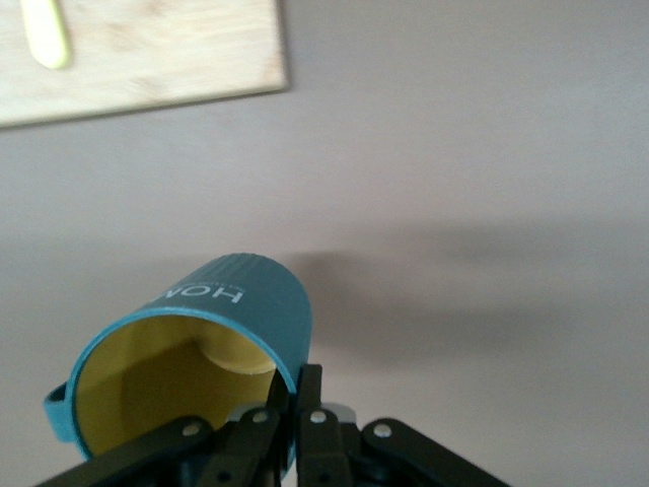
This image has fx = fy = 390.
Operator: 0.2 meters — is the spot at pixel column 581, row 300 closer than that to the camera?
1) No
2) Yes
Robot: 1
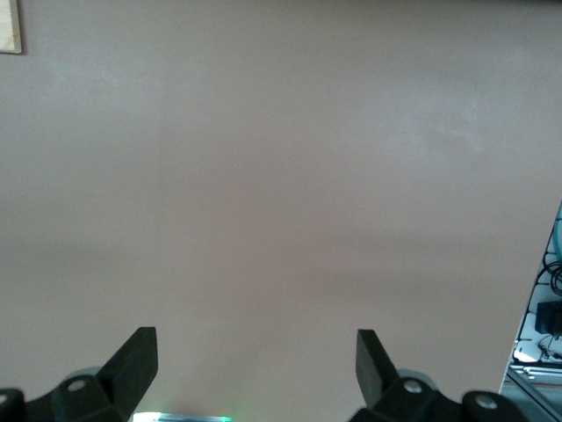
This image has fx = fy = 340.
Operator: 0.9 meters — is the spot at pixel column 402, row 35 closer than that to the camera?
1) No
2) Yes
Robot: 2
